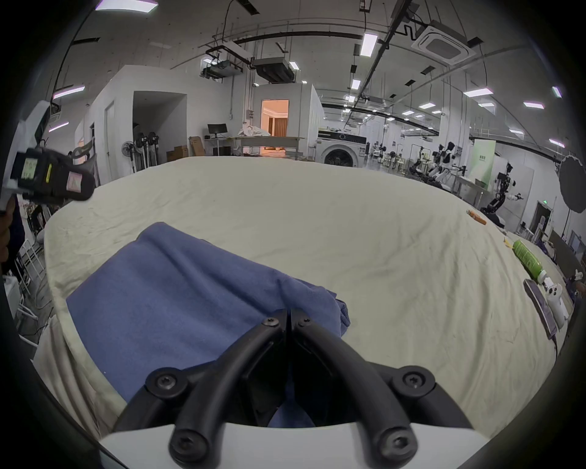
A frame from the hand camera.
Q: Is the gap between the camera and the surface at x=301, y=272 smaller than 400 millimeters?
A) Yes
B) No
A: A
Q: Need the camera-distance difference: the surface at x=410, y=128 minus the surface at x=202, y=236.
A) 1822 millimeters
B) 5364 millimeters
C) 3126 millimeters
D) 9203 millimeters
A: B
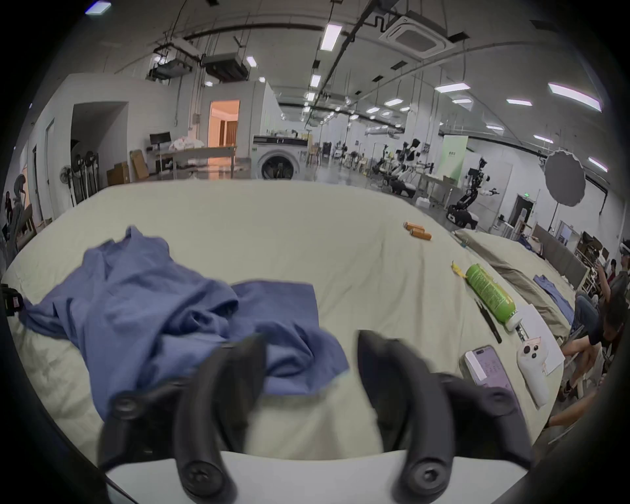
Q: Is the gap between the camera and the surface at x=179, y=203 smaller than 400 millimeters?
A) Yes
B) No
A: B
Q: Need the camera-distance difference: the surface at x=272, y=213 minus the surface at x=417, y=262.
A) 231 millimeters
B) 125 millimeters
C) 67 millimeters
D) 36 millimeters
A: B
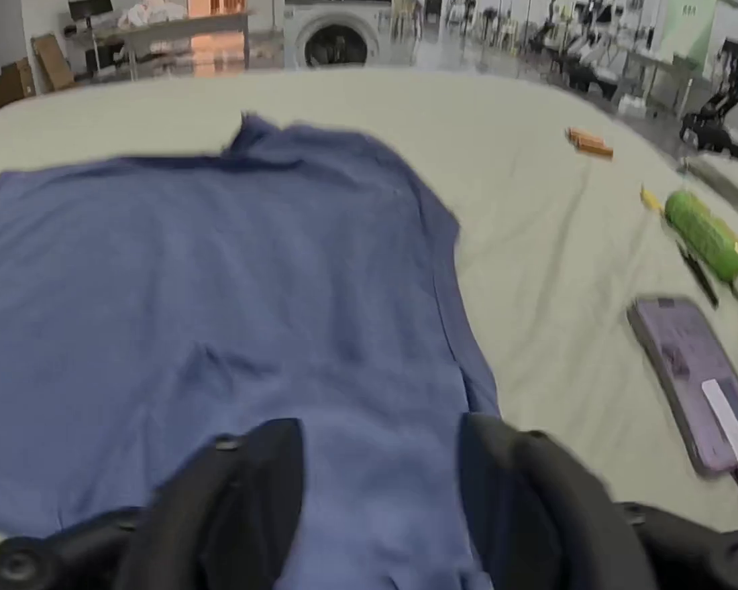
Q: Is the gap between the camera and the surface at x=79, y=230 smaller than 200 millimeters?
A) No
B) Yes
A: A
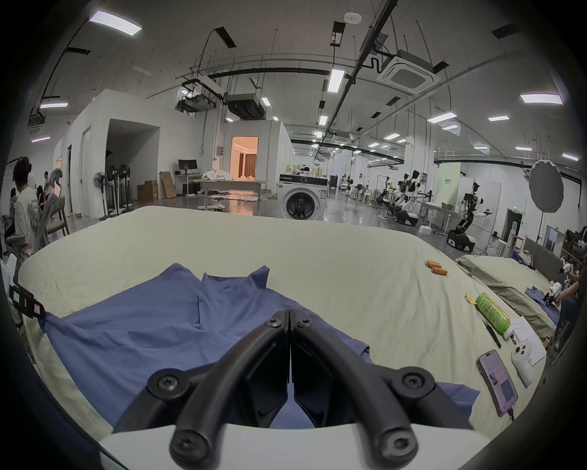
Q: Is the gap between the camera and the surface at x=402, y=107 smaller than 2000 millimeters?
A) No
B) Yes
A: A
